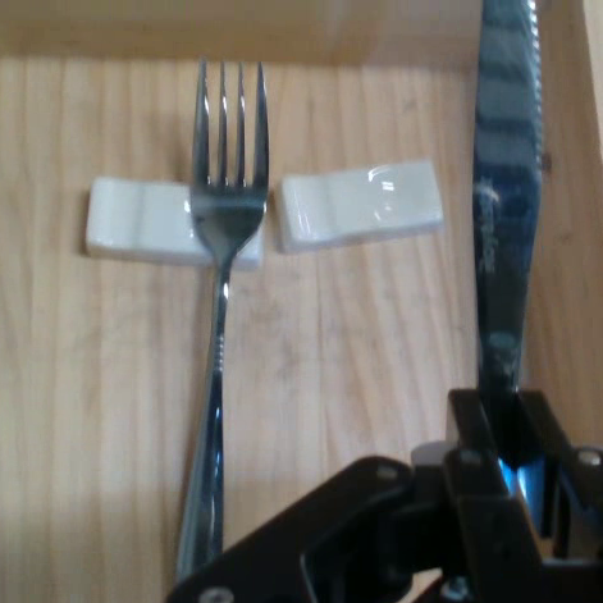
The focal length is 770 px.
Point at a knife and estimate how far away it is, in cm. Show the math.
Pixel: (506, 243)
Edge pixels: (473, 210), (538, 211)
Size in the image = √((538 − 473)² + (211 − 210)²) = 65 px
True size ≈ 1.4 cm
Distance = focal length × true size ÷ size in the image = 770 × 1.4 ÷ 65 = 16.6 cm
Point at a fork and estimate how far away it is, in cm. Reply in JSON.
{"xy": [222, 301], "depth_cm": 34.0}
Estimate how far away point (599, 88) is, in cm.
31.3
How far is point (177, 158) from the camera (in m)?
0.367
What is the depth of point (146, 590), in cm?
32.8
